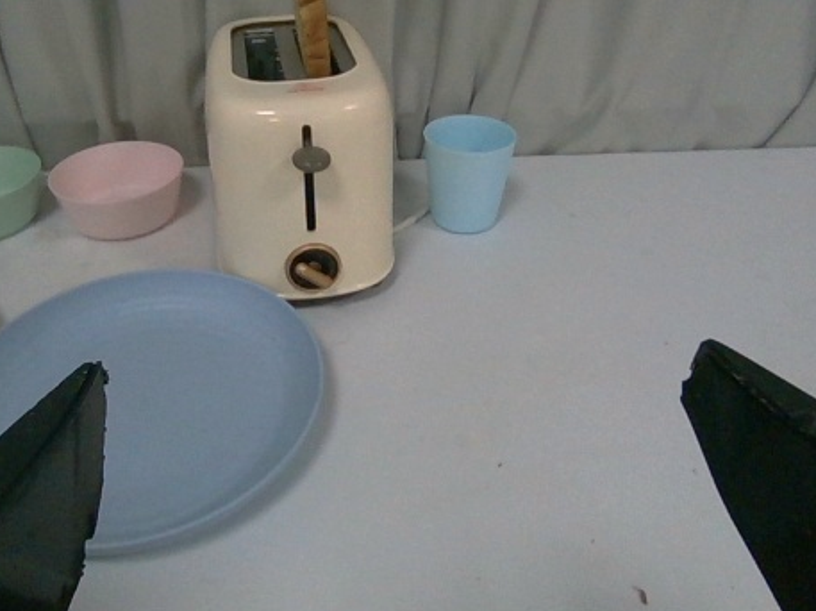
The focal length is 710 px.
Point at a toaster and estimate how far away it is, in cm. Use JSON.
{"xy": [302, 152], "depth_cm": 45.2}
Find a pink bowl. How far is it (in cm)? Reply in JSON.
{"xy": [124, 208], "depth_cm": 59.6}
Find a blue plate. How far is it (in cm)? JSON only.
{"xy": [215, 367], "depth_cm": 47.6}
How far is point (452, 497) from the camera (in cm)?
38.9
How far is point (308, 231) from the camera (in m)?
0.49
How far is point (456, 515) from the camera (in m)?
0.38
